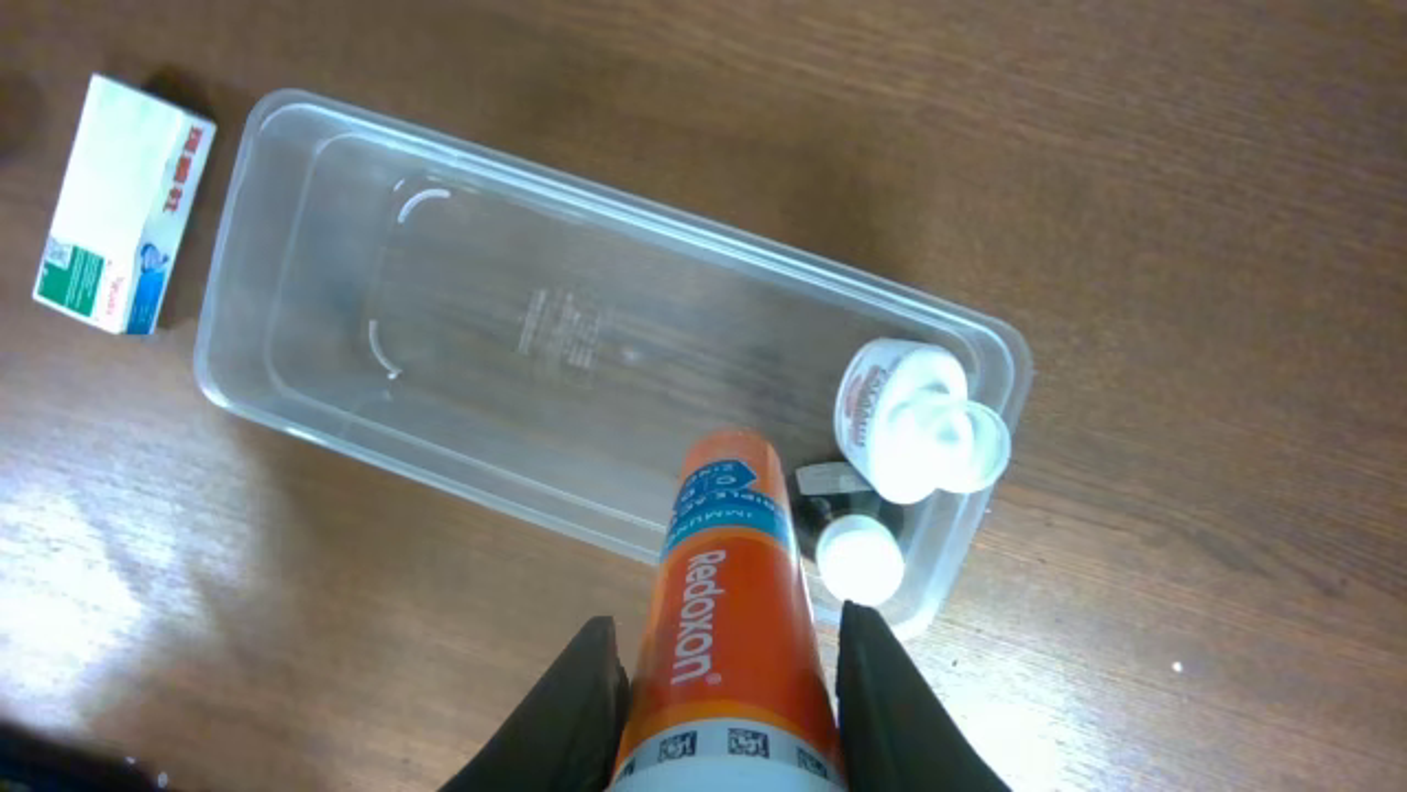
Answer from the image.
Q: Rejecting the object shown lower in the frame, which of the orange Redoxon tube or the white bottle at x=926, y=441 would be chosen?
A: the white bottle
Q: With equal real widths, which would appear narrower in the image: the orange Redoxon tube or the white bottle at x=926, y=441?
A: the white bottle
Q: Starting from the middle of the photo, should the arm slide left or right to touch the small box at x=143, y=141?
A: left
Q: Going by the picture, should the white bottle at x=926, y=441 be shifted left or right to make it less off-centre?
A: left
